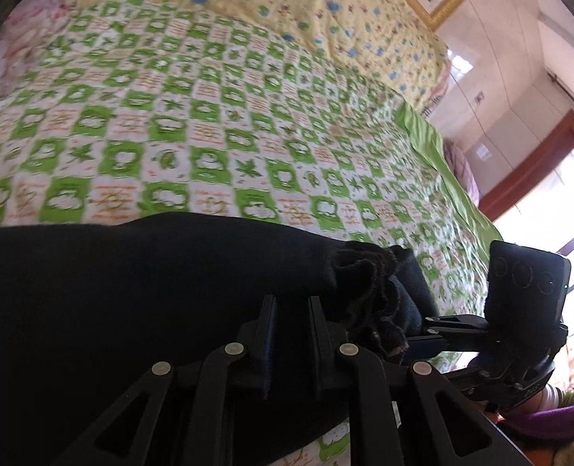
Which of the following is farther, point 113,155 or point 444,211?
point 444,211

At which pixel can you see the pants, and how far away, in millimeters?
(120, 290), 107 millimeters

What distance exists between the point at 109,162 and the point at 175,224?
0.10 meters

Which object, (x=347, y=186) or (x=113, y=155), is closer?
(x=113, y=155)

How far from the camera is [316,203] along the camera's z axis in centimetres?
26.8

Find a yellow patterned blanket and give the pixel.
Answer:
[335, 13]

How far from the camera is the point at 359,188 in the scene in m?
0.34

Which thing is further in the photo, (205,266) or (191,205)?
(191,205)

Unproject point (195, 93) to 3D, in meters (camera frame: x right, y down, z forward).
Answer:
(-0.124, -0.189, 0.271)

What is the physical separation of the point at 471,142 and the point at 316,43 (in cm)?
196.0

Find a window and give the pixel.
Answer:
[562, 204]

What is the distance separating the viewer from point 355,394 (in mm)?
55

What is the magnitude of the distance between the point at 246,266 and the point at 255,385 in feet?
0.27

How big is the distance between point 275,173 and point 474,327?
0.823ft

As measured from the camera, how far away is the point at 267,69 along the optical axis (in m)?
0.42

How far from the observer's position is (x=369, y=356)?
0.07 meters

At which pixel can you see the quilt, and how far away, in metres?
(217, 126), 0.259 metres

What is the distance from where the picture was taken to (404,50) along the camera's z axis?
0.62 m

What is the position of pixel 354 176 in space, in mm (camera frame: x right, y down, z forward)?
(103, -88, 357)

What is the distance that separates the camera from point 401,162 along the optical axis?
513mm

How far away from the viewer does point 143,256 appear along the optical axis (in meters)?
0.12
